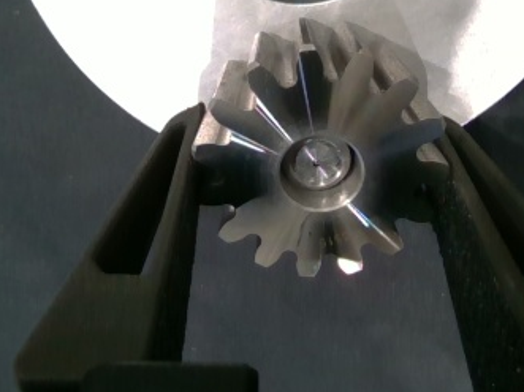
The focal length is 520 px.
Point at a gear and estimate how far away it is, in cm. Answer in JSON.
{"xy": [317, 149], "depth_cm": 10.6}
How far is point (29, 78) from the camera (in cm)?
14.0
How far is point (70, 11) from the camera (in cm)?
12.8
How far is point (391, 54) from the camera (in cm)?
11.7
